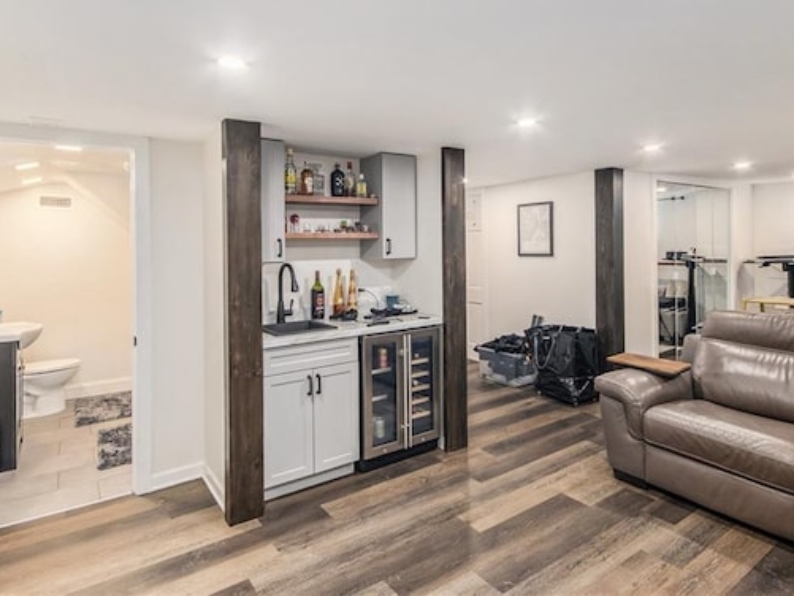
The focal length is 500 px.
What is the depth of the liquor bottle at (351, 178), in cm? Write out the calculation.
Edges: (350, 161), (350, 196)
Actual span ≈ 26.9 cm
Span in the image = 196 - 161 = 35 px
Distance = focal length × actual span / span in the image = 500 × 26.9 / 35 = 384.3 cm
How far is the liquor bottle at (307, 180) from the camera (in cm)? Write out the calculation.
Edges: (307, 161), (306, 195)
Actual span ≈ 23.9 cm
Span in the image = √((307 - 306)² + (195 - 161)²) = 34 px
Distance = focal length × actual span / span in the image = 500 × 23.9 / 34 = 351.5 cm
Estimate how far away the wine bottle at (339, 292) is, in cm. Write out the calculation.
Edges: (338, 267), (338, 317)
Actual span ≈ 37.6 cm
Span in the image = 317 - 267 = 50 px
Distance = focal length × actual span / span in the image = 500 × 37.6 / 50 = 376.0 cm
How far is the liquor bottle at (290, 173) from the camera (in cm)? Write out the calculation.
Edges: (290, 148), (290, 194)
Actual span ≈ 32.3 cm
Span in the image = 194 - 148 = 46 px
Distance = focal length × actual span / span in the image = 500 × 32.3 / 46 = 351.1 cm
